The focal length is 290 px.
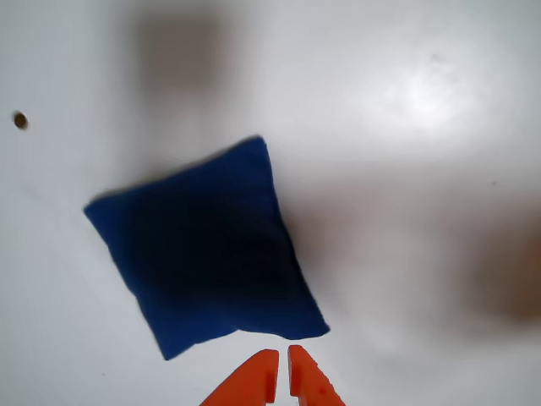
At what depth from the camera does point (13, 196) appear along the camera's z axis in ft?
0.56

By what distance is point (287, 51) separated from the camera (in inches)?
4.82

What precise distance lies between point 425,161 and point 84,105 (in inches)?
6.44

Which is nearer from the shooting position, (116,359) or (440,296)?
(440,296)

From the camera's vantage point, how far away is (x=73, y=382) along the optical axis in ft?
0.74

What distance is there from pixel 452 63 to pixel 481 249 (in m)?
0.09

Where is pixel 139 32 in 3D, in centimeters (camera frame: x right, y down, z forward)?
(-5.6, -7.6, 12.8)

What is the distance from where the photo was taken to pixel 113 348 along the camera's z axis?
0.667 ft

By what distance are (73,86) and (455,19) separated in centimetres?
16.8

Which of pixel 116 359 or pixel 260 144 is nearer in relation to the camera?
pixel 260 144

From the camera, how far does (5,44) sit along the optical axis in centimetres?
13.8

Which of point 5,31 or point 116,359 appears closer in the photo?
point 5,31

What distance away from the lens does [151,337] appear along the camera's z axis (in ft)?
0.63

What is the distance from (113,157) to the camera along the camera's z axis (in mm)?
152

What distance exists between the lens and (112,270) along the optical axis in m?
0.18

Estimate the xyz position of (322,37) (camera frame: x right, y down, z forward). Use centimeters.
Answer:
(2.2, -6.9, 11.9)

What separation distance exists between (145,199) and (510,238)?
18.1cm

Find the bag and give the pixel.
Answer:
(205, 251)
